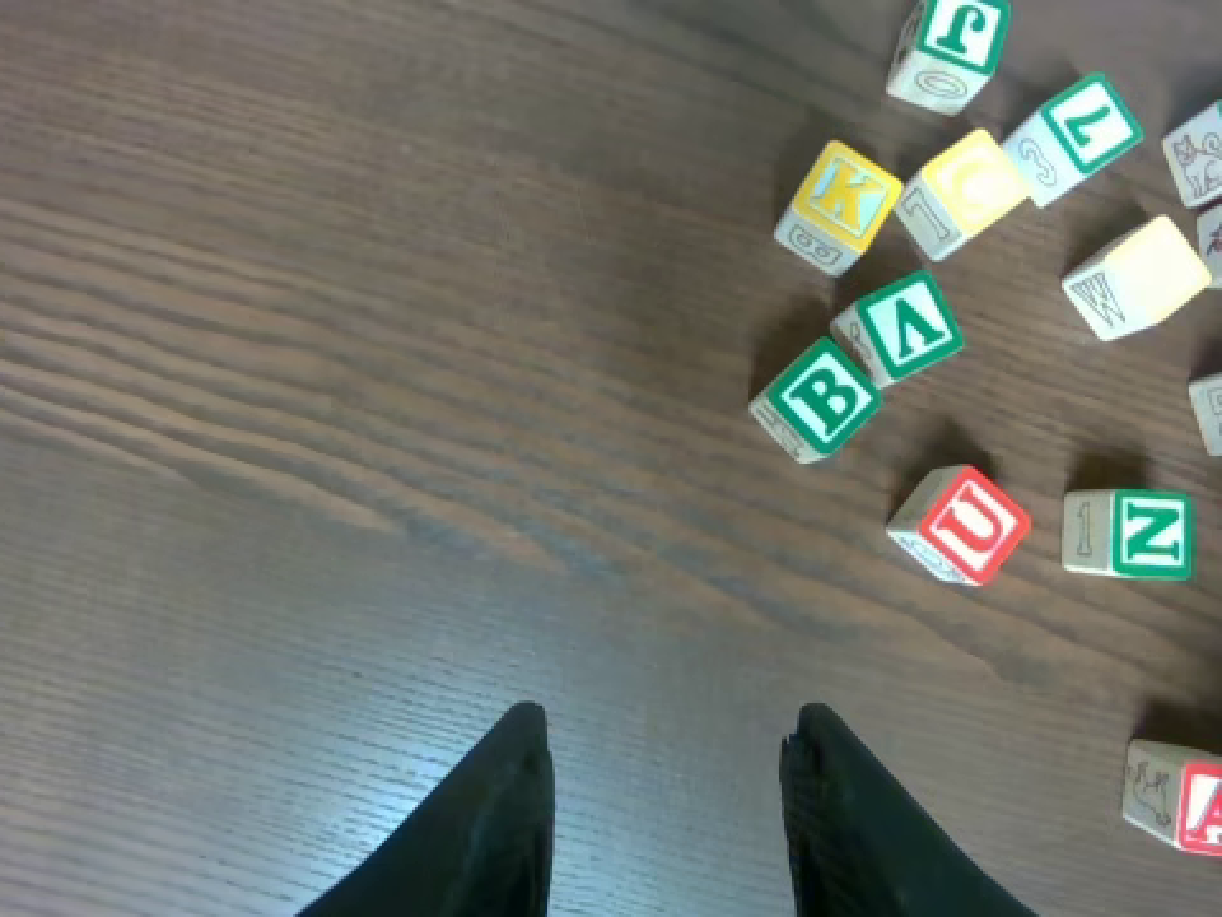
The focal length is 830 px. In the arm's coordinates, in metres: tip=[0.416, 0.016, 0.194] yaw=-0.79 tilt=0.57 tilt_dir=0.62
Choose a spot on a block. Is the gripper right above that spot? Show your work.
Block: at (846, 199)
Where the gripper would land: (599, 616)
Gap right in the image: about 0.079 m
Gap up in the image: about 0.142 m
Image right, in the arm's axes = (cos(yaw), sin(yaw)) = (cos(-0.79), sin(-0.79)) = (0.704, -0.710)
Image up, in the arm's axes = (-sin(yaw), cos(yaw)) = (0.710, 0.704)
Move = gap right * image right + gap up * image up = 0.079 * (0.704, -0.710) + 0.142 * (0.710, 0.704) = (0.156, 0.044) m
Target = tip + move = (0.416, 0.016) + (0.156, 0.044) = (0.572, 0.060) m
Distance to move = sqrt(0.156^2 + 0.044^2) = 0.162 m
Lined up (within 0.02 m)? 0.162 >= 0.02, so no
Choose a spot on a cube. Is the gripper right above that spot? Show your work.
Cube: at (1078, 136)
Where the gripper would land: (599, 616)
Gap right in the image: about 0.163 m
Gap up in the image: about 0.170 m
Image right, in the arm's axes = (cos(yaw), sin(yaw)) = (cos(-0.79), sin(-0.79)) = (0.704, -0.710)
Image up, in the arm's axes = (-sin(yaw), cos(yaw)) = (0.710, 0.704)
Move = gap right * image right + gap up * image up = 0.163 * (0.704, -0.710) + 0.170 * (0.710, 0.704) = (0.235, 0.004) m
Target = tip + move = (0.416, 0.016) + (0.235, 0.004) = (0.651, 0.020) m
Distance to move = sqrt(0.235^2 + 0.004^2) = 0.235 m
Lined up (within 0.02 m)? 0.235 >= 0.02, so no
